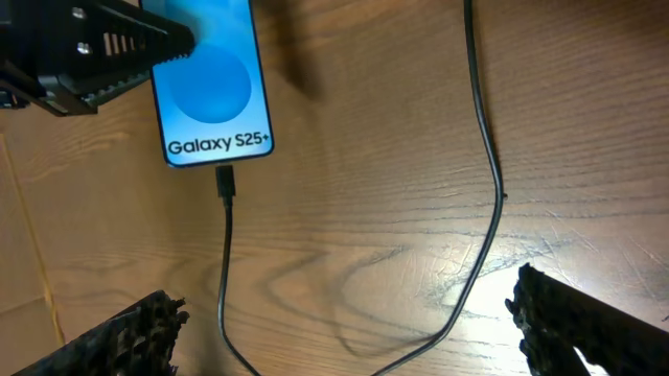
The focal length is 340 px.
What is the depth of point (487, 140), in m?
0.226
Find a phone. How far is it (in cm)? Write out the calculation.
Pixel: (212, 111)
Edge pixels: (154, 85), (260, 69)
Span in the image = sqrt((260 - 154)^2 + (85 - 69)^2) = 107 px
Physical span: about 7.1 cm
Depth = focal length * physical span / span in the image = 340 * 7.1 / 107 = 22.6 cm
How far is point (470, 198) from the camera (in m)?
0.240
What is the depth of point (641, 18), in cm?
17.8
